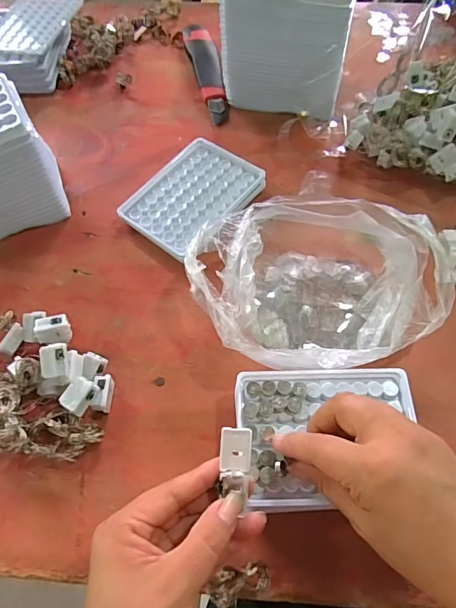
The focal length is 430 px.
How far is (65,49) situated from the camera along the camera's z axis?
1.834 ft

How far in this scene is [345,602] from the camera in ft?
0.943

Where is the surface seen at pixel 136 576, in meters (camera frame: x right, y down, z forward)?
(-0.049, 0.145, 0.228)

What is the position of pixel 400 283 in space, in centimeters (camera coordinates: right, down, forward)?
(14.6, -1.8, 36.1)

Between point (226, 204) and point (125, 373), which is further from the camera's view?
point (226, 204)

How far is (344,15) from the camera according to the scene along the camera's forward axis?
1.329ft

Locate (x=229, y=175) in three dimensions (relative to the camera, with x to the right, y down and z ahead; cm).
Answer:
(0.1, -13.5, 44.6)

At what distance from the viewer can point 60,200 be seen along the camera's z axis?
0.436m

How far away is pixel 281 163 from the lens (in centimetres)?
47.9

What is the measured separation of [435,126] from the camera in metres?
0.432

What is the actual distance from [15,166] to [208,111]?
23.8 cm

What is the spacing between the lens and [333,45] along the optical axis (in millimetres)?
424

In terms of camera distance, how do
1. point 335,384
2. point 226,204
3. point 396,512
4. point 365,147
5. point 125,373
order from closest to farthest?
1. point 396,512
2. point 335,384
3. point 125,373
4. point 226,204
5. point 365,147

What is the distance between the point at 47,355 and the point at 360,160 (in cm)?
37.8

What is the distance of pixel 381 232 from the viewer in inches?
14.66

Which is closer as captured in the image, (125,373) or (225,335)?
(225,335)

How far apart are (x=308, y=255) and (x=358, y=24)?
0.399 metres

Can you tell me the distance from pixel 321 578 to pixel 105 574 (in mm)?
154

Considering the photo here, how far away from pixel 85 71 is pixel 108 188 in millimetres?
202

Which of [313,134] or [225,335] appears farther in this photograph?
[313,134]

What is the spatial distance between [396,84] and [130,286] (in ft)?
1.197

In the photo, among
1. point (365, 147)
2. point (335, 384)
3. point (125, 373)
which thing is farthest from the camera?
point (365, 147)

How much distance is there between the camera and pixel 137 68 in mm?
560
